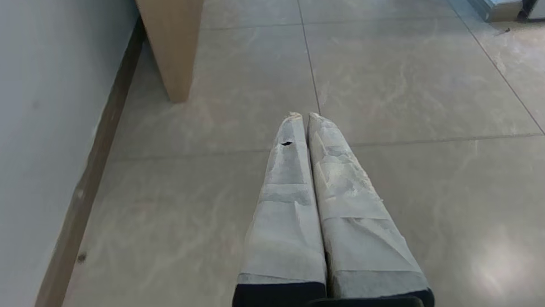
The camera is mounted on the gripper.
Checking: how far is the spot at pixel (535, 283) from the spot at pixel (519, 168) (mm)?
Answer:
303 mm.
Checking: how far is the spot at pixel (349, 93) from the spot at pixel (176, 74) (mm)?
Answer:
520 mm.
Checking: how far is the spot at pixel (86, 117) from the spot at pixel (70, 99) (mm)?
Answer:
77 mm.
